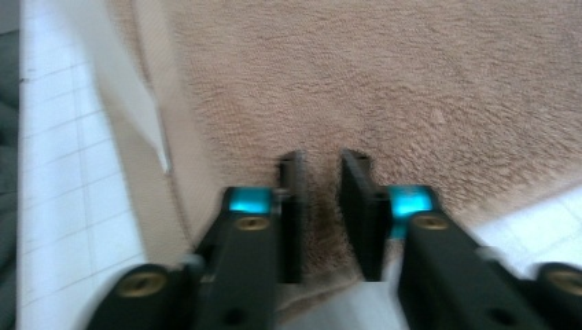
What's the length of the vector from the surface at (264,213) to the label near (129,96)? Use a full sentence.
The estimated distance from the label near (129,96) to the surface at (264,213) is 112 millimeters.
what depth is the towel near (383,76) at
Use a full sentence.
The z-distance from the camera to the towel near (383,76) is 141 millimeters.
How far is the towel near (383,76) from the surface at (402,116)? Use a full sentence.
The 3D distance between the towel near (383,76) and the surface at (402,116) comes to 24 millimeters.
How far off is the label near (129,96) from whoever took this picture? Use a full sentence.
The range from the camera to the label near (129,96) is 147 millimeters.
